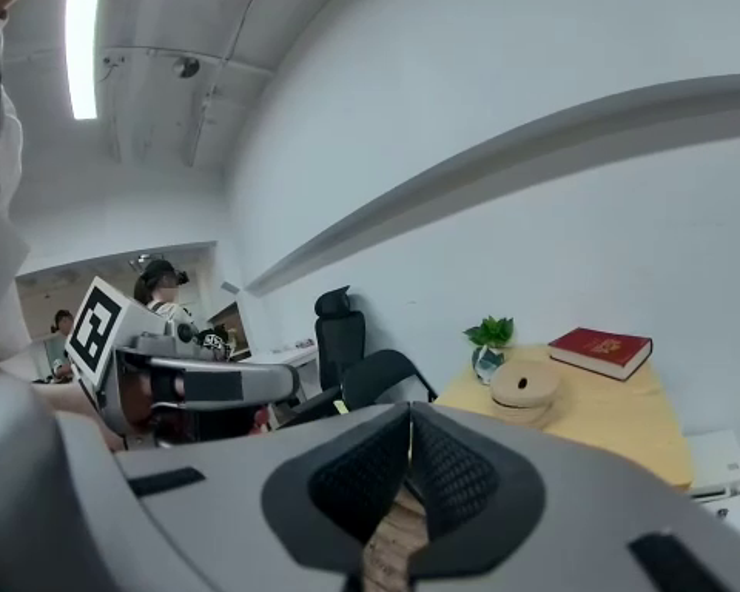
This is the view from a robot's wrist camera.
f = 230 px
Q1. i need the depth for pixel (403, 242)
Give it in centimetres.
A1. The depth is 114.5 centimetres.

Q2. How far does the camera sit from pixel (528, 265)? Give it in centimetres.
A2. 74.0 centimetres from the camera.

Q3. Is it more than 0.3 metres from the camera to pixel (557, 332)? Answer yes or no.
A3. yes

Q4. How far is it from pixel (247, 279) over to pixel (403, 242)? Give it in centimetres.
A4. They're about 217.9 centimetres apart.

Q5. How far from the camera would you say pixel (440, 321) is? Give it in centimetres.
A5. Roughly 108.2 centimetres.

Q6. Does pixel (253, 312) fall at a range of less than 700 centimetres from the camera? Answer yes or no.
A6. yes

